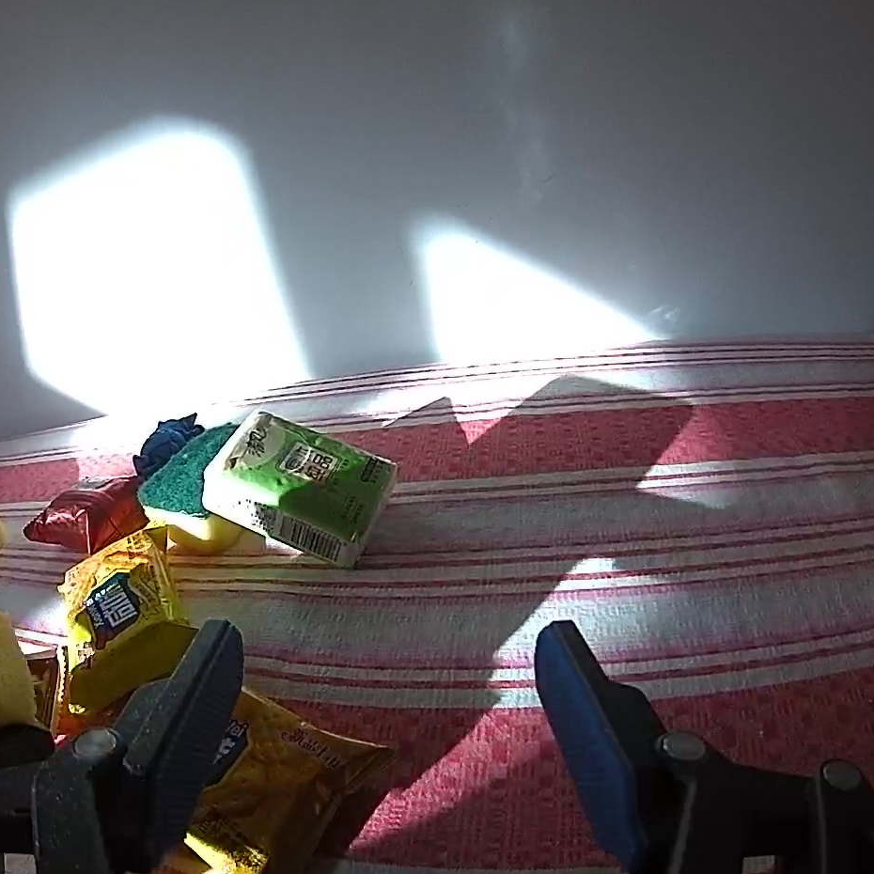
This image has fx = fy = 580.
### would the green tissue pack be more than 10 cm across
Answer yes or no.
no

### Depth estimate for the cloth, please.
It's about 18.9 cm away.

### What distance is the green tissue pack from the camera at?
I'd estimate 22.5 cm.

### Distance from the cloth at (779, 538) to the green tissue pack at (283, 479)?
They're about 19.9 cm apart.

